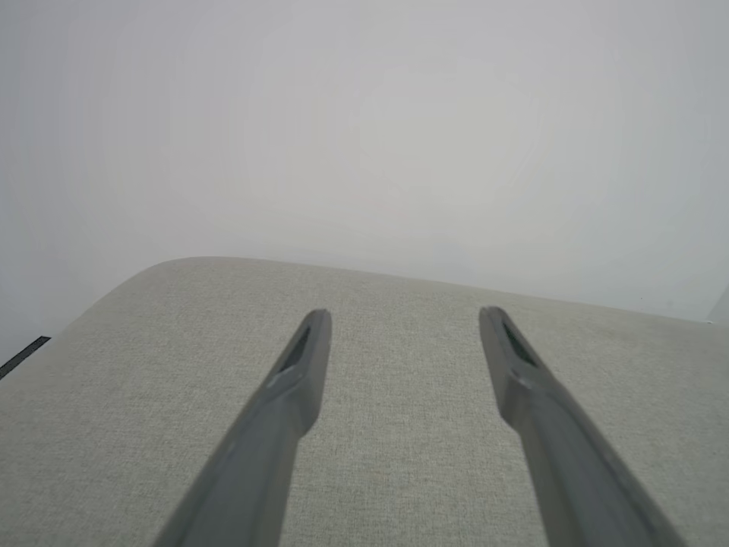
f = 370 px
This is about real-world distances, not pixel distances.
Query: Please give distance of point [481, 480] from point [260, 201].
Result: Roughly 53.1 cm.
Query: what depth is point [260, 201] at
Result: Roughly 63.3 cm.
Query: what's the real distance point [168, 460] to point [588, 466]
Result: Roughly 26.2 cm.
